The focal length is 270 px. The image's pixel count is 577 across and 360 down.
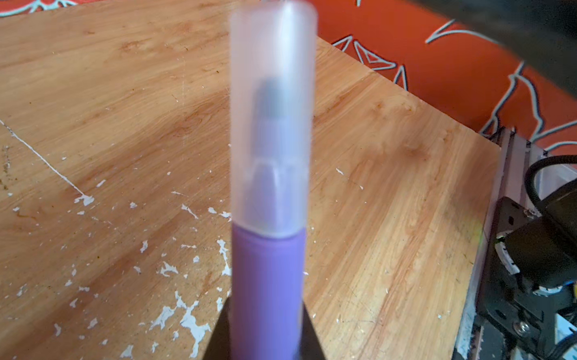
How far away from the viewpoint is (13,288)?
20.3 centimetres

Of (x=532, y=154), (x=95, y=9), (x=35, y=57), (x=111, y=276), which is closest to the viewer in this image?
(x=111, y=276)

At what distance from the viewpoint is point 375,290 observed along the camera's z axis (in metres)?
0.300

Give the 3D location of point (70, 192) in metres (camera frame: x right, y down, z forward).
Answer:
(-0.221, 0.012, 0.255)

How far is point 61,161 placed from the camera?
0.269 meters

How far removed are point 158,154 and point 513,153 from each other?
23.35 inches

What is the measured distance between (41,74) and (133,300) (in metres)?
0.320

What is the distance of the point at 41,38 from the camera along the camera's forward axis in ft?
1.178

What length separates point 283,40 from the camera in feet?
0.134

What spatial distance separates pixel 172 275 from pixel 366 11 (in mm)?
627

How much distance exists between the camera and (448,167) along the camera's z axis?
45.4cm

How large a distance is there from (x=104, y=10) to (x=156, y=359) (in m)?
0.535

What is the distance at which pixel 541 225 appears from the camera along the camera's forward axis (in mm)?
332

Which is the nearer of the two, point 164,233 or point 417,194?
point 164,233

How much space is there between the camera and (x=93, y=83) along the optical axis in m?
0.341

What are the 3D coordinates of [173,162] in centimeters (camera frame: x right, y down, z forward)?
(-13.7, -2.0, 31.1)

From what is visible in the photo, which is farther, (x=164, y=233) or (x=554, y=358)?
(x=554, y=358)

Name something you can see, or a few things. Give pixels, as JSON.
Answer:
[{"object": "clear pen cap", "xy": [272, 110]}, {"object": "purple pen", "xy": [268, 300]}]
